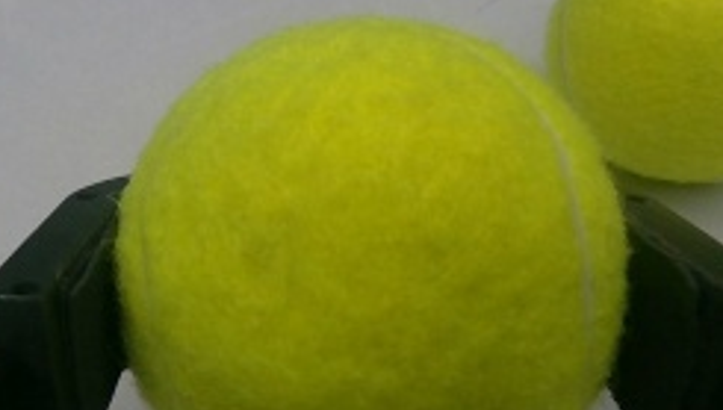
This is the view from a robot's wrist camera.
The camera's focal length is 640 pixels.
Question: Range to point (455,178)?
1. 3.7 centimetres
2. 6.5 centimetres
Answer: 2

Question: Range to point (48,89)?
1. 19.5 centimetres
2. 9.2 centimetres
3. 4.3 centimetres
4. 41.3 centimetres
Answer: 1

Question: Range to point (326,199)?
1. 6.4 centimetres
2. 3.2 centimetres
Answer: 1

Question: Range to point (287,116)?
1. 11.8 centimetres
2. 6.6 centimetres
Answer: 2

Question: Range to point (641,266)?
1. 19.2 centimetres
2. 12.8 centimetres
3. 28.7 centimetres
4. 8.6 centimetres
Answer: 4

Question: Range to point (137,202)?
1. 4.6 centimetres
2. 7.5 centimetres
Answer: 2

